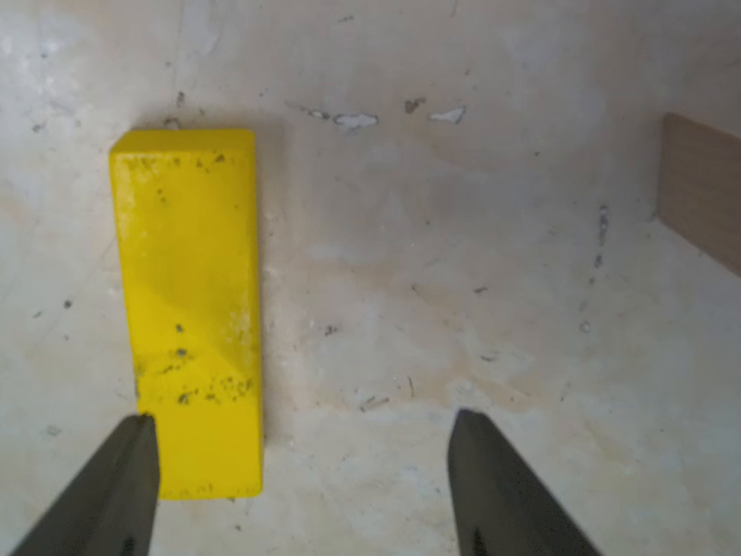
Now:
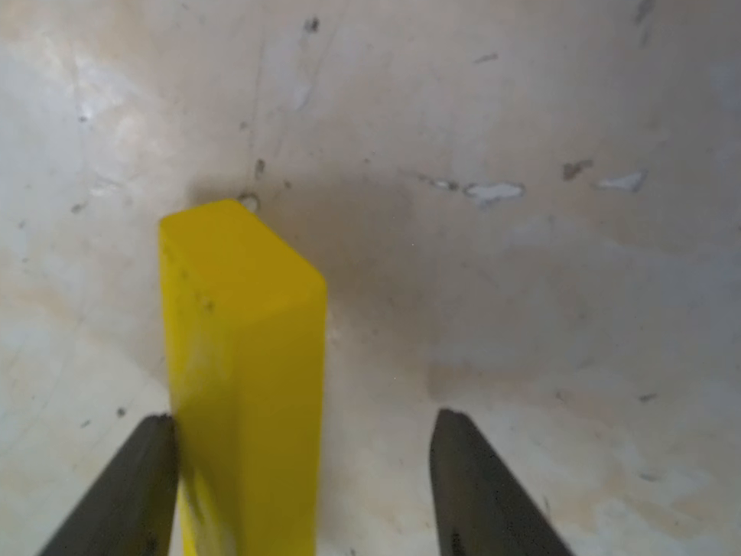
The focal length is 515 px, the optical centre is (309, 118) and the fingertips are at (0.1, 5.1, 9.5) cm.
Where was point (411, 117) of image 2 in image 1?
[292, 62]
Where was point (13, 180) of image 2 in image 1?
out of view
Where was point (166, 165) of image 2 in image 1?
[108, 94]
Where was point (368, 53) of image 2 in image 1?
[260, 12]
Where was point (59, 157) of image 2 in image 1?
[24, 86]
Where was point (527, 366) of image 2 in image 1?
[388, 263]
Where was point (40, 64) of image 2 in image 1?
[12, 11]
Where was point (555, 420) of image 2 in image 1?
[412, 309]
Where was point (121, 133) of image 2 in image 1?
[74, 68]
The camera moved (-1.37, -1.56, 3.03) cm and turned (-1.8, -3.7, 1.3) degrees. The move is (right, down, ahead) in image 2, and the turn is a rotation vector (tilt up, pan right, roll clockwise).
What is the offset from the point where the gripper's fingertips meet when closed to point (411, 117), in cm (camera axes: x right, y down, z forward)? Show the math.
In image 1: (292, 62)
Lens distortion: small
With the camera's turn undone = (292, 62) rotated by (1.8, 3.7, -1.3) degrees = (324, 46)
Shift in x = 324 - 411 = -87 px
Pixels from centre = 324 - 309 = 15 px
Depth = (focal length * move right - pixels from centre * move ahead) / shift = (515 * (-1.37) - 15 * 3.03) / (-87) = (-705.55 - 45.45) / (-87) = -751 / (-87) = 8.6 cm
Right of the camera = (x - centre x) * depth / focal length = (411 - 309) * 8.6 / 515 = 1.7 cm
Down from the camera = (y - centre y) * depth / focal length = (117 - 118) * 8.6 / 515 = 0.0 cm
Offset = (right, down, depth) - fingertips = (1.7, 0.0, 8.6) - (0.1, 5.1, 9.5) = (1.6, -5.1, -0.9) cm
Between the fingers? no
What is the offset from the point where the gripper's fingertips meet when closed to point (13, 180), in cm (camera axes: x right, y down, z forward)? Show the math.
In image 1: out of view, so can't triangulate
Estimated depth: about 9.2 cm
Right of the camera = (x - centre x) * depth / focal length = (13 - 309) * 9.2 / 515 = -5.3 cm
Down from the camera = (y - centre y) * depth / focal length = (180 - 118) * 9.2 / 515 = 1.1 cm
Offset = (right, down, depth) - fingertips = (-5.3, 1.1, 9.2) - (0.1, 5.1, 9.5) = (-5.4, -4.0, -0.3) cm
Between the fingers? no
